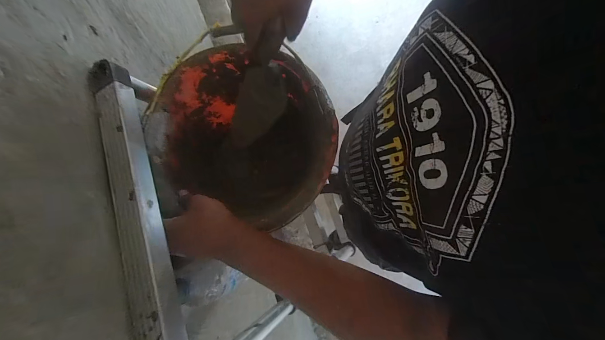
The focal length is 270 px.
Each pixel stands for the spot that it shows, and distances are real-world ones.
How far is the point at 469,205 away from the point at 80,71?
1.463 ft

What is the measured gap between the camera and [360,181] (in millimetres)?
345

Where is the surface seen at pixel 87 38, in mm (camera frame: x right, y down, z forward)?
(-300, -183, 371)

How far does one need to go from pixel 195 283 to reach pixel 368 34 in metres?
2.382

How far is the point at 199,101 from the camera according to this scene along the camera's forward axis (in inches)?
18.26

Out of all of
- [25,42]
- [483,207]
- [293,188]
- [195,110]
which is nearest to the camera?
[483,207]

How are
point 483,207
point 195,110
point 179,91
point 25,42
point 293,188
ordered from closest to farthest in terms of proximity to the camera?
1. point 483,207
2. point 25,42
3. point 179,91
4. point 195,110
5. point 293,188

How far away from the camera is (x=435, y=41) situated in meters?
0.212

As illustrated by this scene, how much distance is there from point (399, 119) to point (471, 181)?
10.1cm

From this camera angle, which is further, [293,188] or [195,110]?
[293,188]

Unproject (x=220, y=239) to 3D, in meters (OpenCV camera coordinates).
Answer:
(-0.103, 0.088, 0.336)

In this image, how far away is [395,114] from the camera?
26.9 cm

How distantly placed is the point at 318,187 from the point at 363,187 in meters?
0.063

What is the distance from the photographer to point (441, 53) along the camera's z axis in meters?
0.206

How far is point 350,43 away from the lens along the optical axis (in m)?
2.222

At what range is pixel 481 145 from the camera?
0.591 ft

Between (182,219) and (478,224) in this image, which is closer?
(478,224)

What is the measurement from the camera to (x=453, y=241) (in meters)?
0.202

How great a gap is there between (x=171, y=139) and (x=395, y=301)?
398 millimetres

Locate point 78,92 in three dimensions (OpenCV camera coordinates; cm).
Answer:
(-26.7, -9.2, 31.7)

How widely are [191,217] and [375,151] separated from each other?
24.6 cm

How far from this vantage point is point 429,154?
0.226 m

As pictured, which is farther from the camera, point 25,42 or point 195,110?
point 195,110
